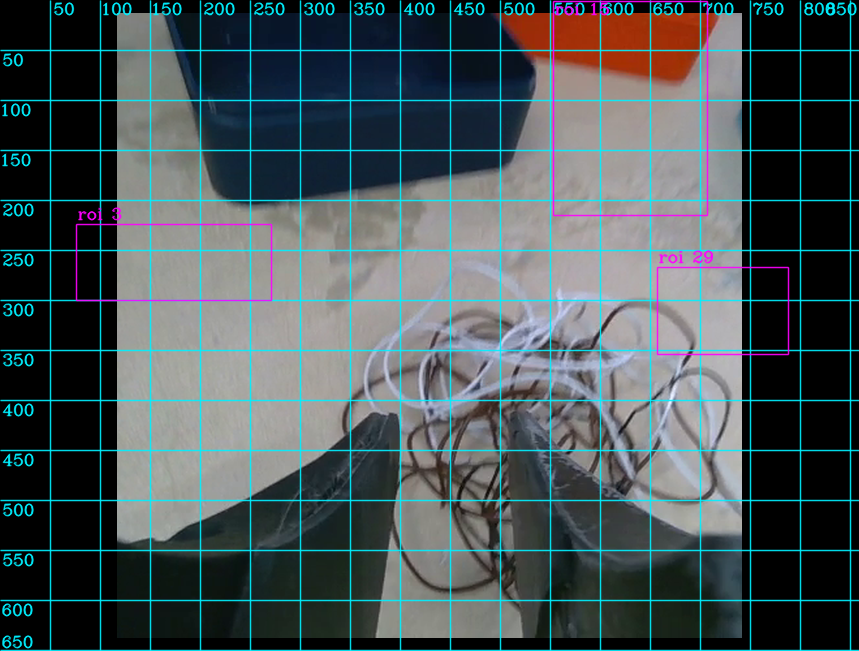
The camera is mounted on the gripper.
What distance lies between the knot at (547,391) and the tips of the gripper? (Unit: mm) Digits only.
127
